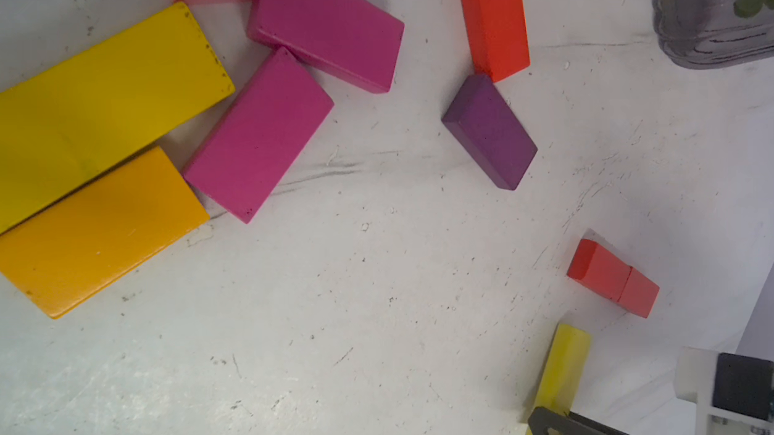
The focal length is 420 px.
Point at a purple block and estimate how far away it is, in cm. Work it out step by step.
Pixel: (489, 130)
Opposite edges: (458, 91), (526, 171)
Size in pixels = sqrt((526 - 458)^2 + (171 - 91)^2) = 105 px
Real size: about 5.9 cm
Depth = focal length * real size / size in pixels = 420 * 5.9 / 105 = 23.6 cm
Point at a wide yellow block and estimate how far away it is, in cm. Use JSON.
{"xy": [63, 113], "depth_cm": 12.8}
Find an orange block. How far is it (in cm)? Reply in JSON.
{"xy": [94, 229], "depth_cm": 13.9}
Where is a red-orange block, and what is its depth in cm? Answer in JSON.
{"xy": [493, 4], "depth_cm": 20.3}
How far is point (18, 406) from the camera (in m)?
0.152
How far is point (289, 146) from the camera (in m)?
0.166
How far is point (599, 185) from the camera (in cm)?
30.9
